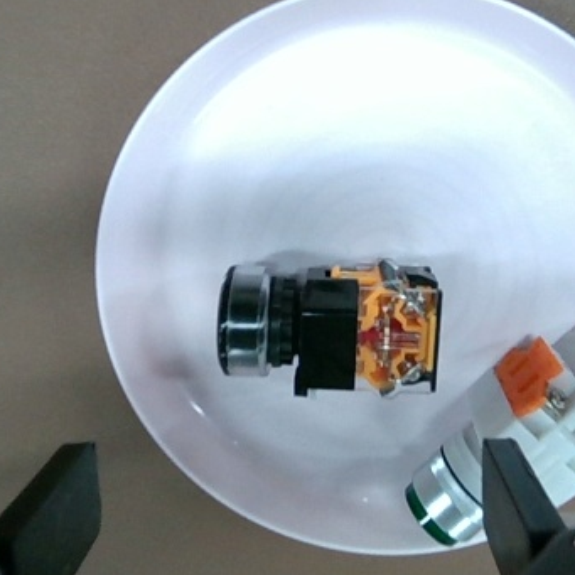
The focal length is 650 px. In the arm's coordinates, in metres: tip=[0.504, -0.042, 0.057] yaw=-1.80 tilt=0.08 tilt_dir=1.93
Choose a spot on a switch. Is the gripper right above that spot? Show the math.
Switch: at (329, 333)
Where the gripper would land: (303, 392)
Offset right in the picture ≈ 0.008 m
Offset up in the picture ≈ 0.019 m
Picture right, in the arm's axes = (cos(yaw), sin(yaw)) = (cos(-1.80), sin(-1.80)) = (-0.227, -0.974)
Picture up, in the arm's axes = (-sin(yaw), cos(yaw)) = (0.974, -0.227)
Move = offset right × picture right + offset up × picture up = 0.008 × (-0.227, -0.974) + 0.019 × (0.974, -0.227) = (0.017, -0.012) m
Target = tip + move = (0.504, -0.042) + (0.017, -0.012) = (0.521, -0.054) m
Length of the move = √(0.017² + (-0.012)²) = 0.021 m
Lined up (within 0.02 m)? 0.021 ≥ 0.02, so no
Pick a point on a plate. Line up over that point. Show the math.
Plate: at (397, 130)
Where the gripper would land: (303, 392)
Offset right in the picture ≈ 0.029 m
Offset up in the picture ≈ 0.078 m
Picture right, in the arm's axes = (cos(yaw), sin(yaw)) = (cos(-1.80), sin(-1.80)) = (-0.227, -0.974)
Picture up, in the arm's axes = (-sin(yaw), cos(yaw)) = (0.974, -0.227)
Move = offset right × picture right + offset up × picture up = 0.029 × (-0.227, -0.974) + 0.078 × (0.974, -0.227) = (0.069, -0.046) m
Target = tip + move = (0.504, -0.042) + (0.069, -0.046) = (0.573, -0.088) m
Length of the move = √(0.069² + (-0.046)²) = 0.083 m
Already lined up (within 0.02 m)? 0.083 ≥ 0.02, so no
